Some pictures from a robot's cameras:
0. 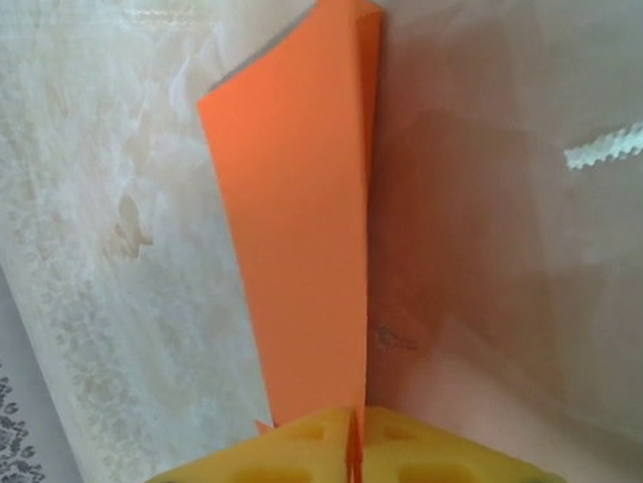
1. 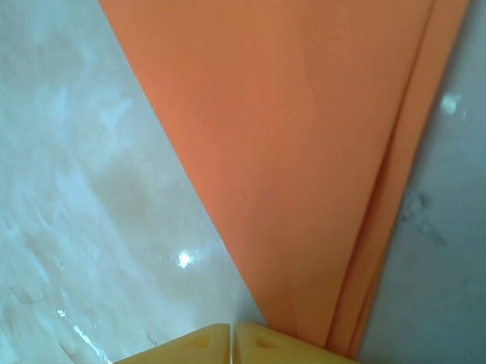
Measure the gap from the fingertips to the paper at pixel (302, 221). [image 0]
About 5.4 cm
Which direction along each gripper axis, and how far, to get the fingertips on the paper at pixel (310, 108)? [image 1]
1.4 cm right, 5.7 cm up and 0.1 cm forward
